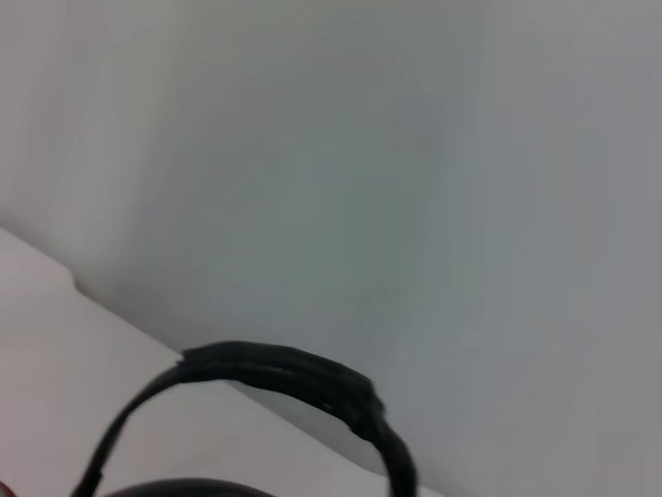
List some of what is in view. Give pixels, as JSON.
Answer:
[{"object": "handle", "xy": [301, 376]}]

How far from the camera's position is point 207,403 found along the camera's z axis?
0.441 metres

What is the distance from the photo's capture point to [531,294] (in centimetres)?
36.7

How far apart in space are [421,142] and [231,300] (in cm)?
20.2

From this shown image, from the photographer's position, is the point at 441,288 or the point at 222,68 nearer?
the point at 441,288

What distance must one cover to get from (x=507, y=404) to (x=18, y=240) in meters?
0.502

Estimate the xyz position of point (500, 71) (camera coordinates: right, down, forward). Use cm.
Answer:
(9.5, -10.4, 36.9)

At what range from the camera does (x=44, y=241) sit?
2.051ft

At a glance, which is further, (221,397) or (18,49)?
(18,49)

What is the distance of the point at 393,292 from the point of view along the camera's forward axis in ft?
1.370

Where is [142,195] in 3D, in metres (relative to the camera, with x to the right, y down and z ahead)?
(-0.172, -0.048, 0.551)

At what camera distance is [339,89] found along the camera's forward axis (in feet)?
1.430

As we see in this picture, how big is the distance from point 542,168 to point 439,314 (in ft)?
0.363

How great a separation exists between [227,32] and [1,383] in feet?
0.976

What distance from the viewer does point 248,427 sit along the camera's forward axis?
0.425 m

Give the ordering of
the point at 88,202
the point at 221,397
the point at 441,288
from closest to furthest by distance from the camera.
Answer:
the point at 441,288
the point at 221,397
the point at 88,202

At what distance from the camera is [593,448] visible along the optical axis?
35.6cm

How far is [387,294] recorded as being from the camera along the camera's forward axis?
16.54 inches
